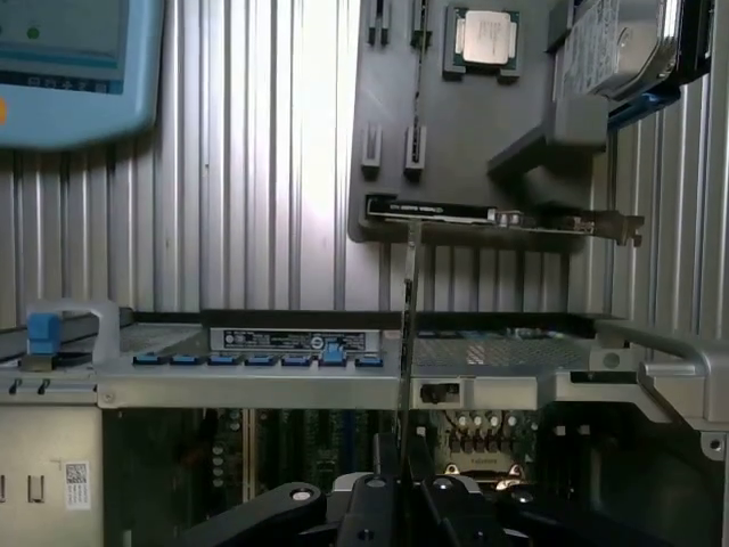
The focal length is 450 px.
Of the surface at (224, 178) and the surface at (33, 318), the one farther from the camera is the surface at (224, 178).
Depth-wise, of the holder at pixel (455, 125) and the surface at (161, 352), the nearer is the surface at (161, 352).
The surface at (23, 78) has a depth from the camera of 35 cm.
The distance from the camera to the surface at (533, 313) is 39 cm.
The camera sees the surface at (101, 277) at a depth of 39 cm.
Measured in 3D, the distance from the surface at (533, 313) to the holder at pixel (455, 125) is 18 cm.
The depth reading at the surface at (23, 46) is 35 cm.
